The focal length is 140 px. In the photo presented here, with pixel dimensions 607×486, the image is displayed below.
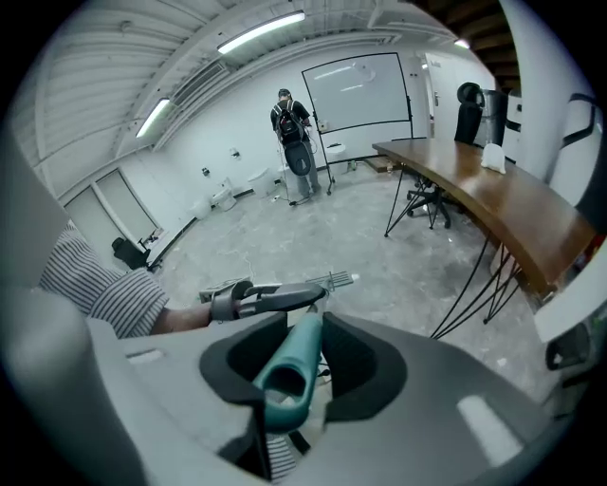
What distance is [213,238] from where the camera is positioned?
2.29m

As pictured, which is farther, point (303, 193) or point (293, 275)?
point (303, 193)

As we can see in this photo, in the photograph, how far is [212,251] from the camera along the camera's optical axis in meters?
1.97

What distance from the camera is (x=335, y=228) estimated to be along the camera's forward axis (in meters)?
1.46

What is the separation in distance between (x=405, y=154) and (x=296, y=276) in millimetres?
1066

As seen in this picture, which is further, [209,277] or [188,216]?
[188,216]

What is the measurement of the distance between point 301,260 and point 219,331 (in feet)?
3.98

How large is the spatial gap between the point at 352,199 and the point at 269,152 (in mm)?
2432

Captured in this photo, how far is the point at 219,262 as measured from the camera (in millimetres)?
1683

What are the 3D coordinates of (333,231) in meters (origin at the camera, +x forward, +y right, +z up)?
(1.439, 0.287, 0.118)

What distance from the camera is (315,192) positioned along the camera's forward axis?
7.578 feet

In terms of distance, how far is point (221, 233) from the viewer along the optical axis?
2.35 metres

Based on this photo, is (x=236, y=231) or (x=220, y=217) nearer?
(x=236, y=231)

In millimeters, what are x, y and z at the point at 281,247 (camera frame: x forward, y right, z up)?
(1507, -255, -49)

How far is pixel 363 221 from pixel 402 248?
49.7 cm

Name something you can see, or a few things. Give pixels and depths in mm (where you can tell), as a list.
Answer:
- white board (360, 90)
- teal grip (289, 365)
- person (295, 141): 1729 mm

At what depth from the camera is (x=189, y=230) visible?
3.33m

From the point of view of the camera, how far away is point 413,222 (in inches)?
46.08
